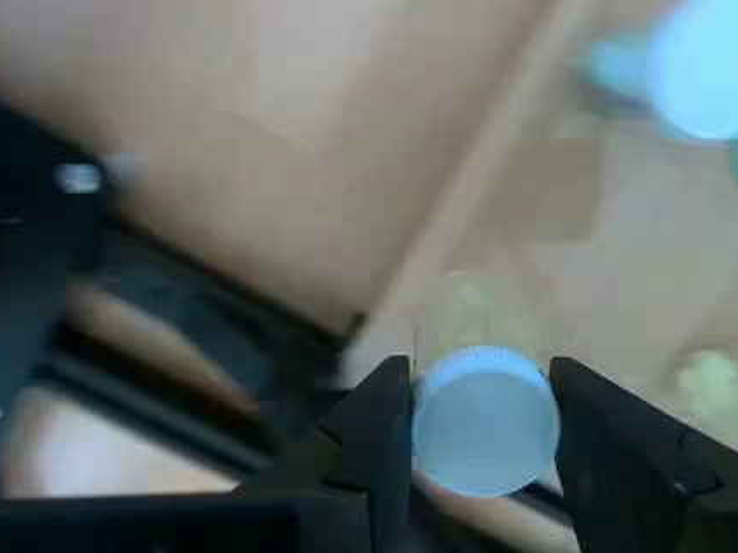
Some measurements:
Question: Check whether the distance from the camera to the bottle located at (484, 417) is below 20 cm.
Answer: yes

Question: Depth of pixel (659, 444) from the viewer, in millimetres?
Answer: ~65 mm

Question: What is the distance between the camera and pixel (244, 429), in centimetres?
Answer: ~24.6 cm

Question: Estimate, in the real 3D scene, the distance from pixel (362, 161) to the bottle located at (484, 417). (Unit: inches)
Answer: ~5.5 in

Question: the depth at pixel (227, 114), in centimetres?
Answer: ~21.6 cm

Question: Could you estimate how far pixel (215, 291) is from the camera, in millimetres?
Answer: ~220 mm

